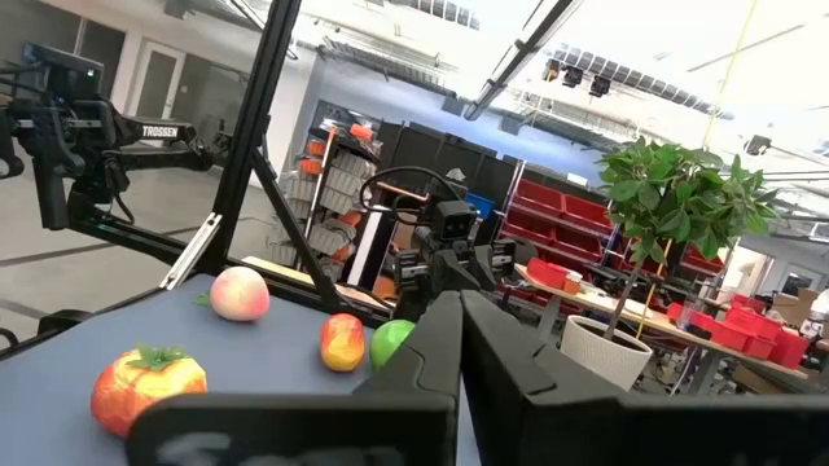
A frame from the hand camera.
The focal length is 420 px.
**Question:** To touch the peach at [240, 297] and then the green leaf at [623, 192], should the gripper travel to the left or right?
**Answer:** right

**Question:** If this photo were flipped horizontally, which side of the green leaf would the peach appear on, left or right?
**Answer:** right

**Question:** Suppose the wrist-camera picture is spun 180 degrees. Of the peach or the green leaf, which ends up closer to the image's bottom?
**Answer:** the green leaf

